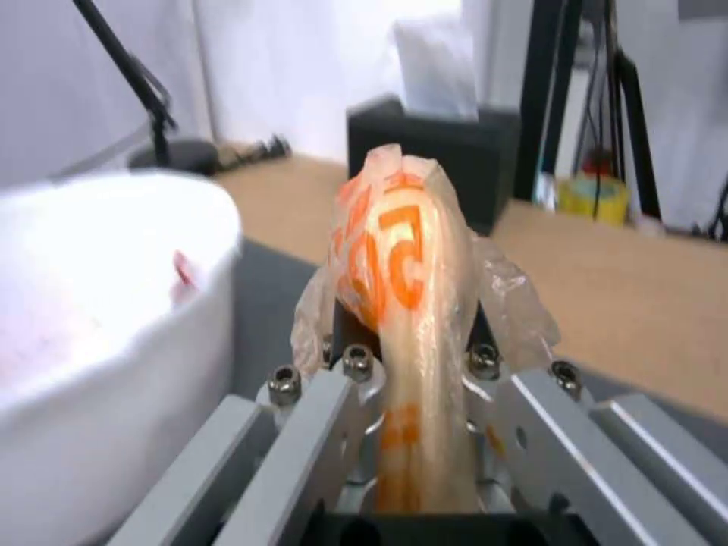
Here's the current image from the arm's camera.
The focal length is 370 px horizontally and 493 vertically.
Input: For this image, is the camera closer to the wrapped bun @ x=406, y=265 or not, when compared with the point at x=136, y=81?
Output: Yes
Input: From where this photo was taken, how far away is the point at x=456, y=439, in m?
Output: Roughly 0.092 meters
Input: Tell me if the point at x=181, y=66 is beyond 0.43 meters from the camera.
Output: Yes
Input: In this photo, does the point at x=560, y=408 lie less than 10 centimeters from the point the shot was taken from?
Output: Yes
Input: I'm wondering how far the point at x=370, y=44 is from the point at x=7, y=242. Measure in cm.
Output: Roughly 47.6 centimeters
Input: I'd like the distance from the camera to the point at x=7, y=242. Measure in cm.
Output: Roughly 28.0 centimeters
